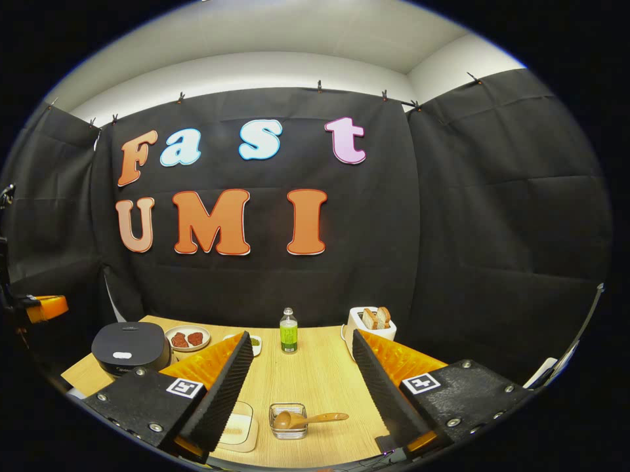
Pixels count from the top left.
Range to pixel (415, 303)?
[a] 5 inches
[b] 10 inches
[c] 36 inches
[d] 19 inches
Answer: [c]
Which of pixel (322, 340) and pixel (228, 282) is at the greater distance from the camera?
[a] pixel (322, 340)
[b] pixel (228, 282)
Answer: [b]
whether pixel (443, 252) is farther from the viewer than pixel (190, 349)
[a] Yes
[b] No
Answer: [a]
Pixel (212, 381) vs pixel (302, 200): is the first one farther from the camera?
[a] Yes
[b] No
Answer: [b]
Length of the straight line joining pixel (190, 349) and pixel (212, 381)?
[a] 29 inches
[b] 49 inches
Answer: [a]
